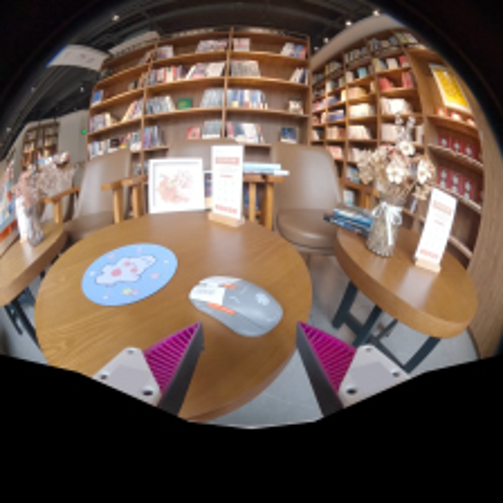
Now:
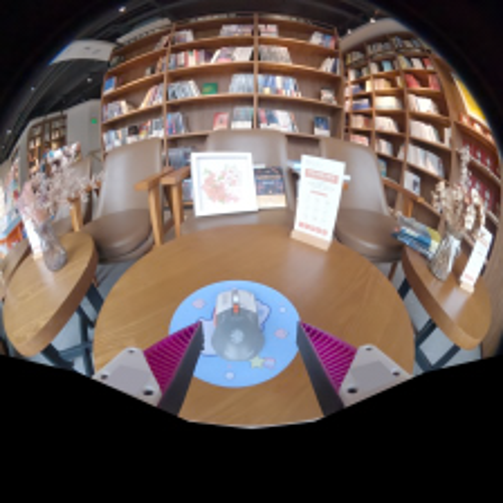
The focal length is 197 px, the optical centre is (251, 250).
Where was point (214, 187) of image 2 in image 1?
[167, 189]
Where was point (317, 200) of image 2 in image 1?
[226, 182]
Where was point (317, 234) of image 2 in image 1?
[229, 214]
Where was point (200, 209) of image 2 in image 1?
[154, 208]
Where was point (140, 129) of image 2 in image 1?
[121, 141]
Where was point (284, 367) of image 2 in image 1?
[143, 297]
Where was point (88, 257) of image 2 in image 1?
[58, 235]
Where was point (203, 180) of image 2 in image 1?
[158, 183]
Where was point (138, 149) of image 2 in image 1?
[112, 157]
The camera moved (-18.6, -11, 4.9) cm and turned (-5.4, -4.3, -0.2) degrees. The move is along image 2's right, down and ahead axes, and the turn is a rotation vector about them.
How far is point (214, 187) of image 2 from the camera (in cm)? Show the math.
Match in image 1: (167, 189)
Lens distortion: too large to triangulate
Estimated depth ≈ 83.5 cm
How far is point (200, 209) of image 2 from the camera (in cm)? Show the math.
Match in image 1: (154, 208)
Lens distortion: too large to triangulate
Estimated depth ≈ 81.2 cm
